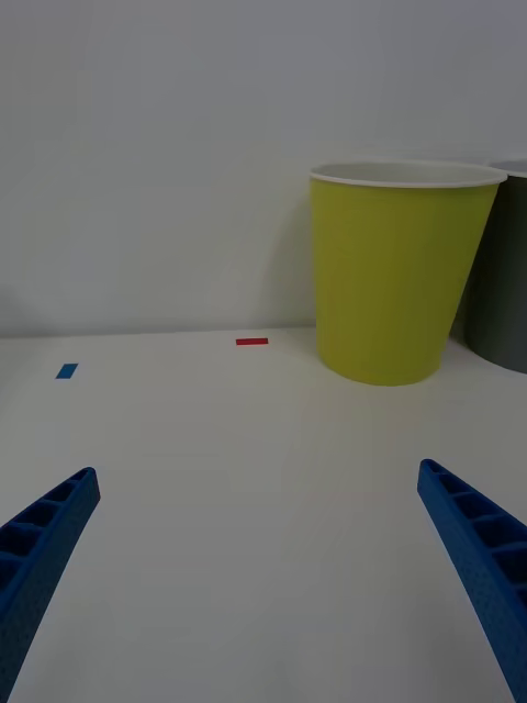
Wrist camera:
The distance of the light green bin at [396, 276] from the surface at [230, 147] is about 272 mm.
The surface at [500, 416] is at a depth of 447 mm.
Out of the surface at [183, 580] and the light green bin at [396, 276], the one further from the camera is the light green bin at [396, 276].
The surface at [230, 147] appears at a camera distance of 534 mm.
The surface at [190, 319] has a depth from the camera of 641 mm.
In camera coordinates, the surface at [361, 516] has a depth of 337 mm.
Measured point to point, the surface at [361, 516] and the surface at [183, 580] are 142 mm apart.
